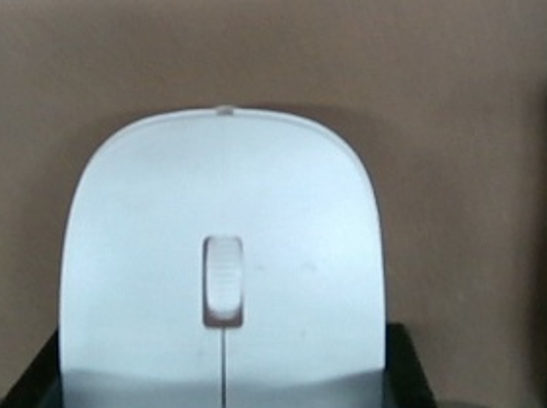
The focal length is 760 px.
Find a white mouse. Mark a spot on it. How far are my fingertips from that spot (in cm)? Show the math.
Where the fingertips would meet: at (231, 386), depth ≈ 16.4 cm
White mouse: at (222, 276), depth ≈ 13.5 cm
Forward = object depth - fingertip depth = 13.5 - 16.4 = -2.9 cm
Right of the fingertips ≈ 0.0 cm
Down from the fingertips ≈ -3.1 cm
Straight-line distance = sqrt(forward^2 + right^2 + down^2) = sqrt((-2.9)^2 + 0.0^2 + (-3.1)^2) = 4.2 cm
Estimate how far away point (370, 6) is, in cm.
14.5
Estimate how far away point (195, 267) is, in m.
0.135
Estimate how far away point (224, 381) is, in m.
0.135
